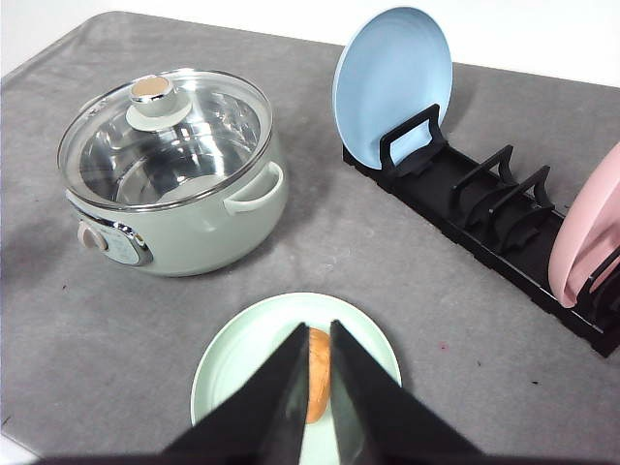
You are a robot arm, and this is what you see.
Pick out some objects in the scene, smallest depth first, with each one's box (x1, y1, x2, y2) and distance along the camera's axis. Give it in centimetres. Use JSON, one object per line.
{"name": "pink plate", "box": [548, 142, 620, 308], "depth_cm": 36.1}
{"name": "orange toy food", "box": [306, 327, 330, 423], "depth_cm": 43.0}
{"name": "light green plate", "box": [191, 293, 401, 465], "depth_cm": 46.6}
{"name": "black dish rack", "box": [343, 105, 620, 356], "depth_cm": 51.2}
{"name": "light blue plate", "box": [332, 7, 452, 170], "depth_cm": 57.9}
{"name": "pot with glass lid", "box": [58, 69, 288, 276], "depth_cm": 59.6}

